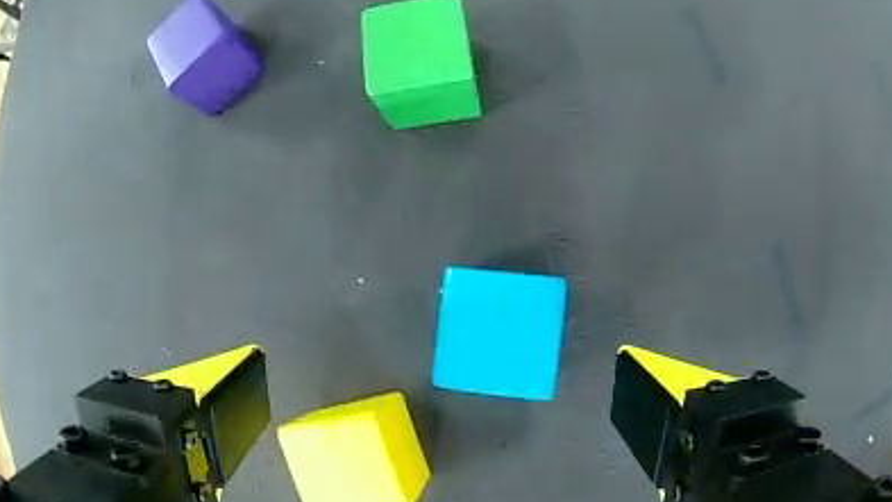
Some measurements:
breadth of the green cube near (423,60): 0.03 meters
measured distance the yellow cube near (355,457) to the light blue cube near (500,330): 0.05 meters
foreground pick, the green cube near (423,60) vs the yellow cube near (355,457): The yellow cube
the light blue cube near (500,330) - width: 0.03 meters
